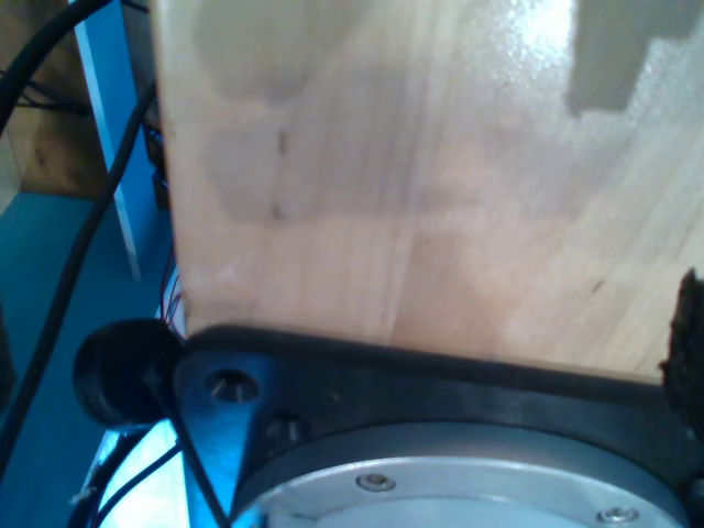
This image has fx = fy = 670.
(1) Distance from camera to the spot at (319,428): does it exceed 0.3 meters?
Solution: no
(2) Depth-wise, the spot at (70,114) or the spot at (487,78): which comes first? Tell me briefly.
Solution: Closer: the spot at (487,78)
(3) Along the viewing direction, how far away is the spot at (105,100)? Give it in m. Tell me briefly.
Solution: It's roughly 0.852 meters from the lens.
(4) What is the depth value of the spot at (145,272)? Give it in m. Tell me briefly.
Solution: Roughly 1.062 meters.
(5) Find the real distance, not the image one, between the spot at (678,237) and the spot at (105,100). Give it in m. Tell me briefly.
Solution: That's roughly 0.854 meters.
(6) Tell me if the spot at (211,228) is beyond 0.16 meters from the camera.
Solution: no
